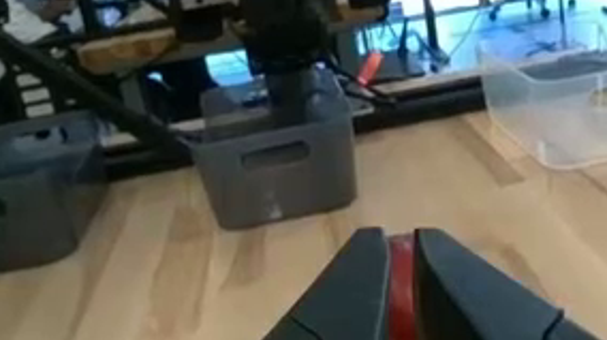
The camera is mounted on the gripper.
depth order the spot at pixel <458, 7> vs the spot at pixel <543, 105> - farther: spot at pixel <458, 7>
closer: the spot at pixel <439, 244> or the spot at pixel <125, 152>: spot at pixel <439, 244>
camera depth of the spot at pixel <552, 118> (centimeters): 57.2
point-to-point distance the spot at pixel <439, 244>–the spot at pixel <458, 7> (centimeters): 400.9
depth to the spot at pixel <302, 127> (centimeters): 54.1
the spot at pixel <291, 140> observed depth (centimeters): 55.0
